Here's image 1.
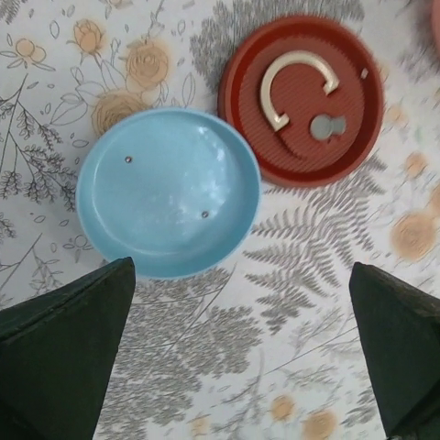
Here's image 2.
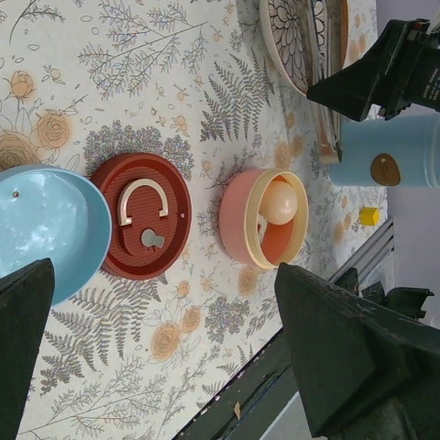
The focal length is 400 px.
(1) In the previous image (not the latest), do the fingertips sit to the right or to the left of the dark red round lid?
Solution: left
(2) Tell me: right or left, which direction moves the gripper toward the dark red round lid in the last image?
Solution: left
